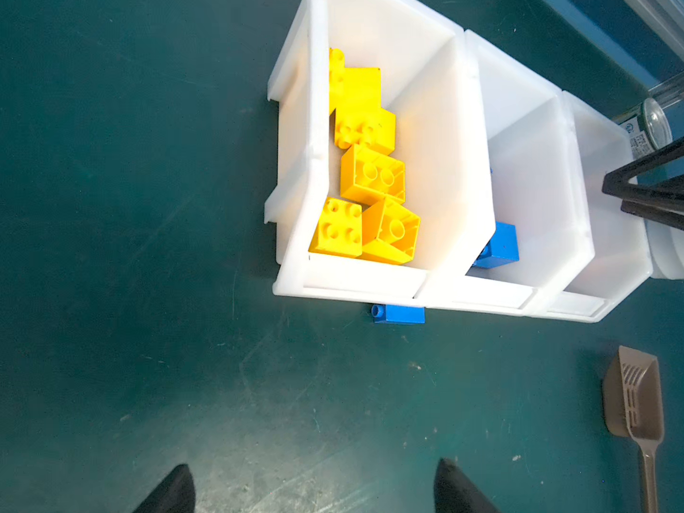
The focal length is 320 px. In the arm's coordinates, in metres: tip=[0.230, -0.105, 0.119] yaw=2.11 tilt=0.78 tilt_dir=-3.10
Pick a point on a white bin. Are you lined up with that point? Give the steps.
White bin: at (354, 15)
Going straight down, the gripper lands at: (231, 411)
Error right in the picture ≈ 0.056 m
Error up in the picture ≈ 0.232 m
Picture right, in the arm's axes = (cos(yaw), sin(yaw)) = (cos(2.11), sin(2.11)) = (-0.513, 0.858)
Picture up, in the arm's axes = (-sin(yaw), cos(yaw)) = (-0.858, -0.513)
Move = error right × picture right + error up × picture up = 0.056 × (-0.513, 0.858) + 0.232 × (-0.858, -0.513) = (-0.228, -0.071) m
Goal = tip + move = (0.230, -0.105) + (-0.228, -0.071) = (0.002, -0.176) m
Length of the move = √((-0.228)² + (-0.071)²) = 0.239 m
Lined up (within 0.02 m)? 0.239 ≥ 0.02, so no
